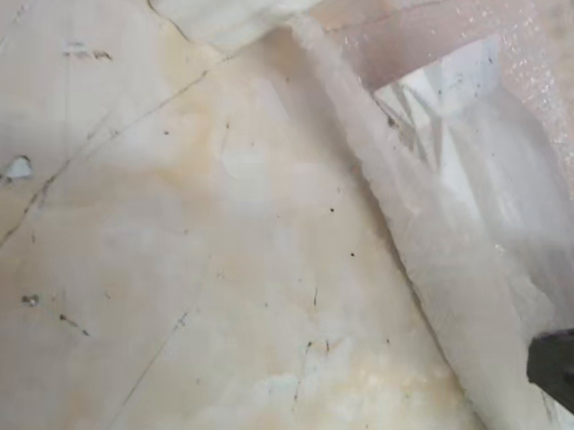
pixel 488,216 distance from lens (cm): 26.7
pixel 209,217 camera range (cm): 21.9
pixel 209,217 / pixel 318,195 distance (cm): 6.1
depth at pixel 318,195 (cm): 26.1
pixel 192,258 distance from lens (cm): 21.0
true distance pixel 488,216 to pixel 538,385 (cm): 7.8
